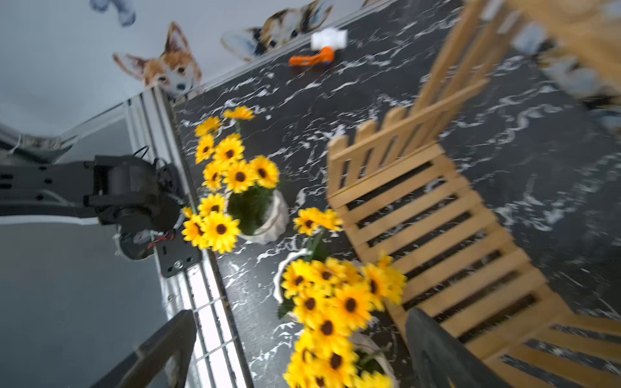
Distance from camera to the spot at pixel 472,247: does it exceed 30 inches? Return JSON. -> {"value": false}
Estimate the camera's range to the spot at pixel 52,47. In inches, please. Round it. Return JSON. -> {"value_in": 15}
What is the distance between the camera and the spot at pixel 295,146 (inches)? Round it. Return JSON. -> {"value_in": 17}
So how far away from us is the spot at pixel 207,359 in this picture (inches)? Round it. Return JSON. -> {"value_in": 13}
Quick one: depth of the spot at pixel 270,314 (inches)? Round it. Return JSON. -> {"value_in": 13}
Quick one: depth of the spot at pixel 157,27 (inches)? Round it. Return JSON. -> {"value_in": 17}
